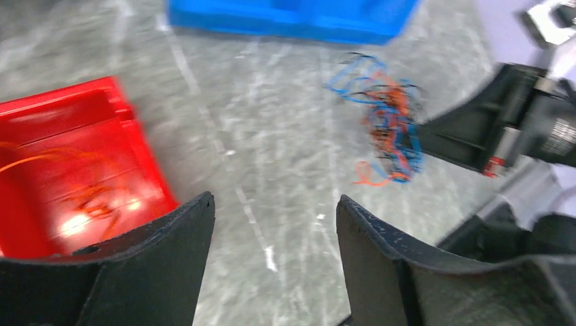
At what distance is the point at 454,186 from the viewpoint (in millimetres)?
499

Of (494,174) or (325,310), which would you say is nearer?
(494,174)

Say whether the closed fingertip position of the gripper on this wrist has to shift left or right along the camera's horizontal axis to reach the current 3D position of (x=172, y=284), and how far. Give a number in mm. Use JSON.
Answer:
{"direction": "left", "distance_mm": 30}

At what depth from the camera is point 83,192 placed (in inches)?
10.95

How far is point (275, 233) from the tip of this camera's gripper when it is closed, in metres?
0.217

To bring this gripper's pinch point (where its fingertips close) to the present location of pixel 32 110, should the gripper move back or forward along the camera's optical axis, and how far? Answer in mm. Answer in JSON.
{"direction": "forward", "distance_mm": 62}

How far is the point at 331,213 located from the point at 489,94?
8.67 inches

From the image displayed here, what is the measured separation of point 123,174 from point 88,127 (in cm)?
5.7

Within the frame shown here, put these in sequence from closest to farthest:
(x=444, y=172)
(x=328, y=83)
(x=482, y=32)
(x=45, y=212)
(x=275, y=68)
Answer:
(x=45, y=212) < (x=275, y=68) < (x=328, y=83) < (x=444, y=172) < (x=482, y=32)

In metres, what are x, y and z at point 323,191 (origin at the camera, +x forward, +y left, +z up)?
(0.390, -0.048, -0.036)

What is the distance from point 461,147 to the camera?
11.57 inches

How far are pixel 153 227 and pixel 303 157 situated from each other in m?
0.298

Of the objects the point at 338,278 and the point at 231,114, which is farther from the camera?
the point at 338,278

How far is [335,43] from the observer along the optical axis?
430mm

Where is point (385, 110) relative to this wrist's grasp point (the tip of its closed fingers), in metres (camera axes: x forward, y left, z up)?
(0.136, -0.102, 0.071)

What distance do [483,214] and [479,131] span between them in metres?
0.311

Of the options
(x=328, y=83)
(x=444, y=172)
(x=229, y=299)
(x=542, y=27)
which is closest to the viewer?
(x=542, y=27)

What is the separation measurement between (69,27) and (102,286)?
0.339m

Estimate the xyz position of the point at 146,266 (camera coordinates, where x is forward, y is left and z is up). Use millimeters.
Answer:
(76, 37, -26)

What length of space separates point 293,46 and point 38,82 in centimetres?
28.6

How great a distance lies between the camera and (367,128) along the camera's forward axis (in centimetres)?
43.5

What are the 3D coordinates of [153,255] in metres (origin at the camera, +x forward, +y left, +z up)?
(0.079, 0.037, -0.025)

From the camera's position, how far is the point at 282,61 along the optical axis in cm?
39.0

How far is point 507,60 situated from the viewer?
0.602 metres

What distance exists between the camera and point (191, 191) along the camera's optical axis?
322 mm

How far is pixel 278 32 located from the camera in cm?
35.6

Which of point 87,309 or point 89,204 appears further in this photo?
point 89,204
